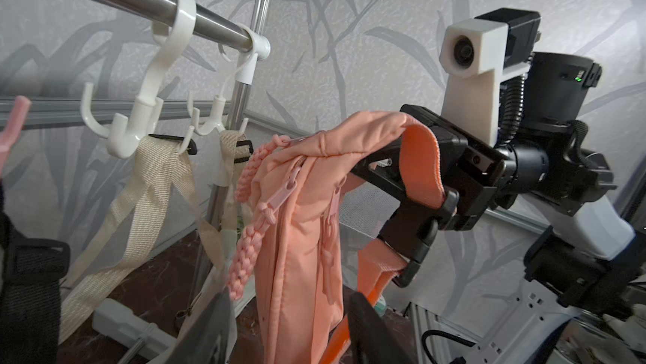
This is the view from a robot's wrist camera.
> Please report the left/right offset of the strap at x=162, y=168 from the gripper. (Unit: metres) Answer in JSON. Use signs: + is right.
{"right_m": -0.109}
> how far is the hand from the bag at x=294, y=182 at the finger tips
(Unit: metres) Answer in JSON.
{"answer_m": 0.074}
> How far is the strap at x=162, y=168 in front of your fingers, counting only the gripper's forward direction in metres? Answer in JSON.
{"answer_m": 0.127}
